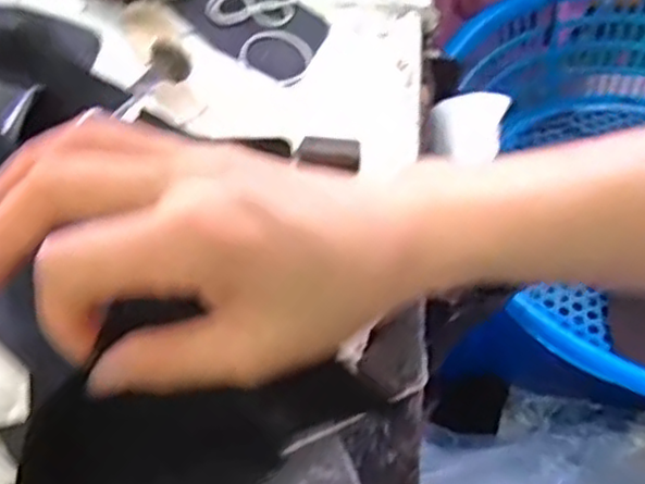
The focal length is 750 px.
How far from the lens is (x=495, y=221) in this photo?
0.265m

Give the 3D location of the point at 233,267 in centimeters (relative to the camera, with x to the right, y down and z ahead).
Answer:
(-2.7, 0.8, 22.7)

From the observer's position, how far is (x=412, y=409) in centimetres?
35.6

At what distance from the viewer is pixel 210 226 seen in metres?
0.222

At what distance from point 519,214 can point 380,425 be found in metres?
0.130

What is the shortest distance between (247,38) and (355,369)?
27.7 centimetres

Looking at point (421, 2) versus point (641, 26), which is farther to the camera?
point (641, 26)

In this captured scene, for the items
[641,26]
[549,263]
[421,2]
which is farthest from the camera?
[641,26]

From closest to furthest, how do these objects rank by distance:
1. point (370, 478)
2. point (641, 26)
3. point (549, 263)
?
point (549, 263) < point (370, 478) < point (641, 26)

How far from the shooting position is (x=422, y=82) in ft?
1.746

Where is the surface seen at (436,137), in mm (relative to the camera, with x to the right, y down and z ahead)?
(80, -73, 531)

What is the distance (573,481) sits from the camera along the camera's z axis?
721mm

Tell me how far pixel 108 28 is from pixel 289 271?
0.387 meters

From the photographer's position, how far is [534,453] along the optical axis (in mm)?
760

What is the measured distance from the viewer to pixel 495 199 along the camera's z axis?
0.266m

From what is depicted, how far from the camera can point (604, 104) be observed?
3.051ft

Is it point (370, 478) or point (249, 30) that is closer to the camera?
point (370, 478)

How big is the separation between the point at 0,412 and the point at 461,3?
0.768m

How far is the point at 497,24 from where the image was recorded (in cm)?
86.0

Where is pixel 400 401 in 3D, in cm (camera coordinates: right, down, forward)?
(3.7, 7.6, 35.4)

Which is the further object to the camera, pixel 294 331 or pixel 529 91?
pixel 529 91

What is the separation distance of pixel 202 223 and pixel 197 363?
0.175 feet
